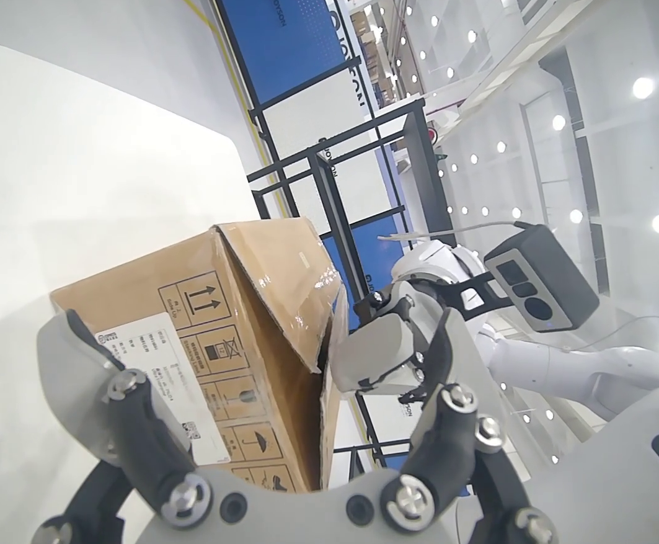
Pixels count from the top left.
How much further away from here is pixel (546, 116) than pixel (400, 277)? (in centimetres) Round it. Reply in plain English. By about 407 centimetres.
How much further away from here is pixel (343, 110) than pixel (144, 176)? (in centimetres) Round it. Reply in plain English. By about 250 centimetres.
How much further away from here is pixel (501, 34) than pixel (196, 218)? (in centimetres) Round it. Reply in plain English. By about 362 centimetres.
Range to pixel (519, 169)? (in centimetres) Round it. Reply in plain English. 486 centimetres or so.
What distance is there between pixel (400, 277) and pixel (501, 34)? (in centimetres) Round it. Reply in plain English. The distance is about 531 centimetres.
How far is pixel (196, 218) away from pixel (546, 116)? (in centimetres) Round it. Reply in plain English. Estimated: 545 centimetres.
